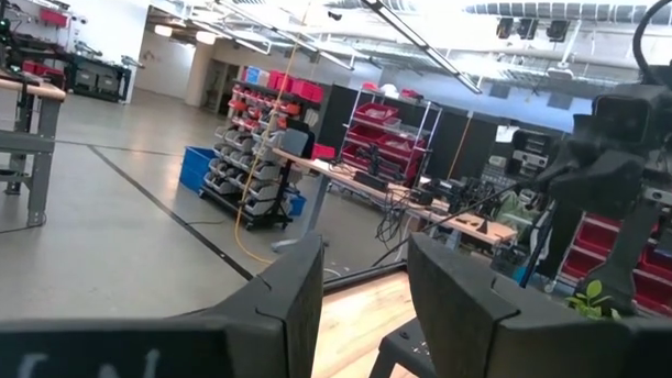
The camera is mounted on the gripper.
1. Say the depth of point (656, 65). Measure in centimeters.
36.0 cm or so.
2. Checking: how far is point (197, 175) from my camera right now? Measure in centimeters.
I'd say 364.0 cm.
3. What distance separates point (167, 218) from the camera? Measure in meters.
Estimated at 2.914 m.
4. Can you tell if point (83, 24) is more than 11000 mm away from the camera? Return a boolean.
False
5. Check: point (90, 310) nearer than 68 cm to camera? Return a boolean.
False
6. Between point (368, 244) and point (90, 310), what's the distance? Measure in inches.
Somewhere around 97.1 in.
